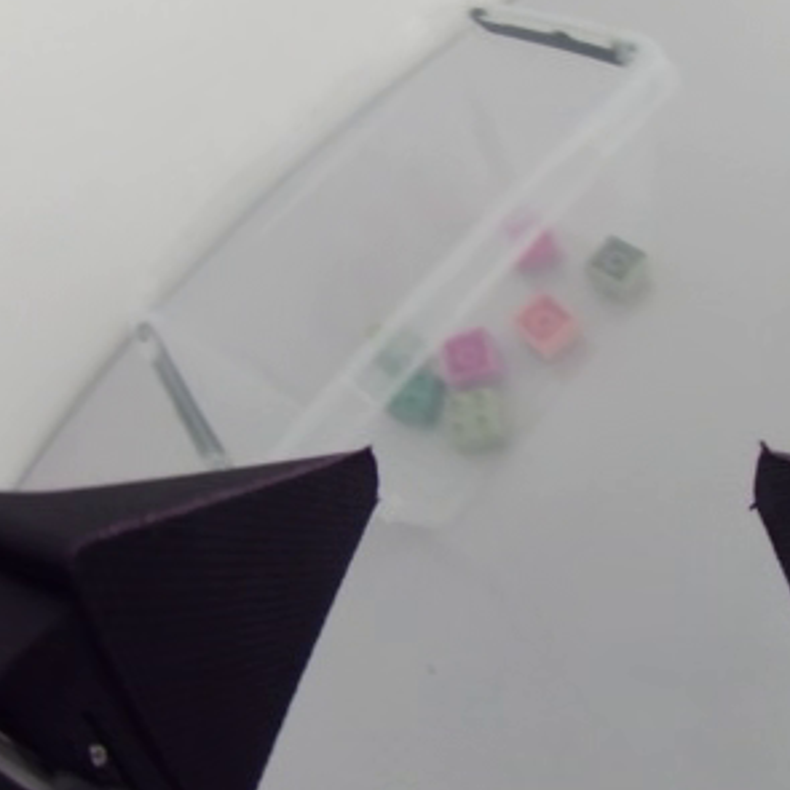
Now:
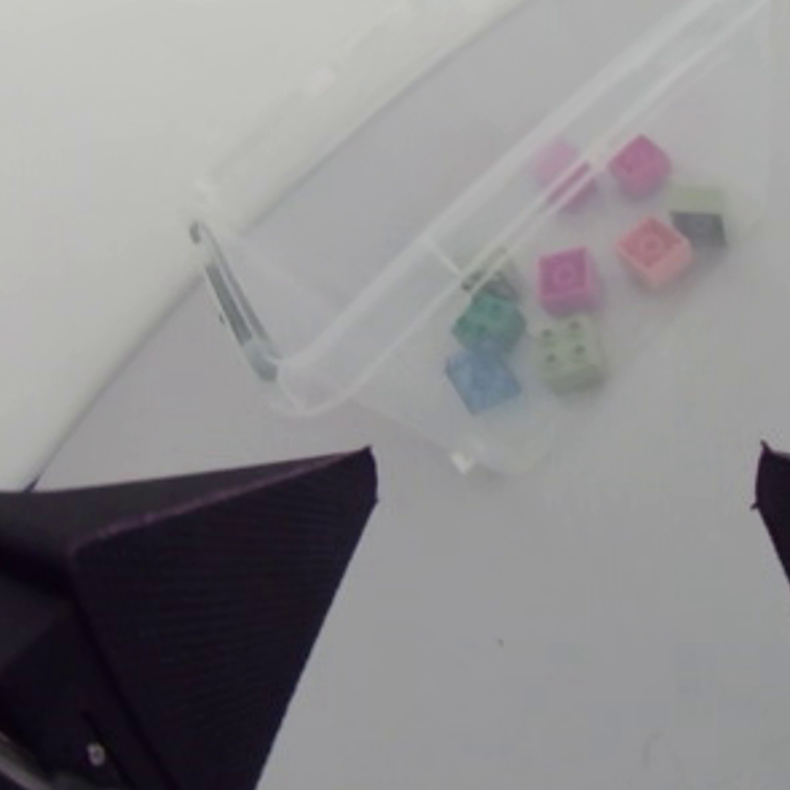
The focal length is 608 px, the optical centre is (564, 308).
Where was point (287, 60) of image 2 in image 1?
[209, 123]
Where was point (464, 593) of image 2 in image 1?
[403, 627]
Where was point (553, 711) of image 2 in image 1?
[487, 723]
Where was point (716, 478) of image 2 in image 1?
[610, 521]
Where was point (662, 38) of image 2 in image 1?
[542, 173]
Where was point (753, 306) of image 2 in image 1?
[641, 366]
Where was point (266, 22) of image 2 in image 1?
[188, 88]
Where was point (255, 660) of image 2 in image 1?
on the gripper
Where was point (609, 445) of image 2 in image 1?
[517, 495]
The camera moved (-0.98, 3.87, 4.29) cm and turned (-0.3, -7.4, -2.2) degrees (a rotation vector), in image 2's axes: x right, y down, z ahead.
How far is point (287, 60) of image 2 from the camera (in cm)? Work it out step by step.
In image 1: (209, 123)
Lens distortion: too large to triangulate
Depth ≈ 49.6 cm
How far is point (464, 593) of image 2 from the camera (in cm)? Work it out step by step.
In image 1: (403, 627)
Lens distortion: too large to triangulate
Depth ≈ 29.2 cm
